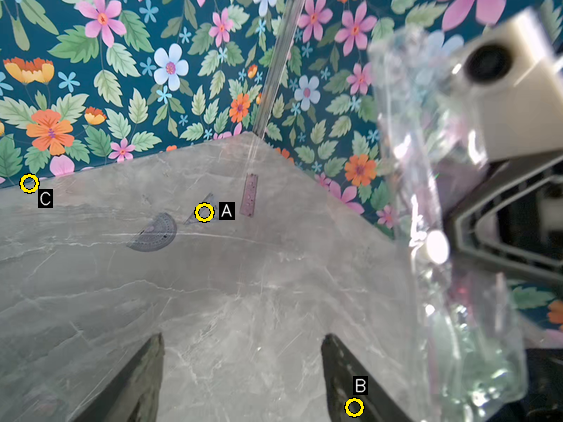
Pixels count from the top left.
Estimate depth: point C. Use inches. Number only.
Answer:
14.8
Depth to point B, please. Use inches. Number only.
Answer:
2.9
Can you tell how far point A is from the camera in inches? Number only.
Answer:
19.1
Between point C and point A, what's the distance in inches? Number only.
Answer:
12.9
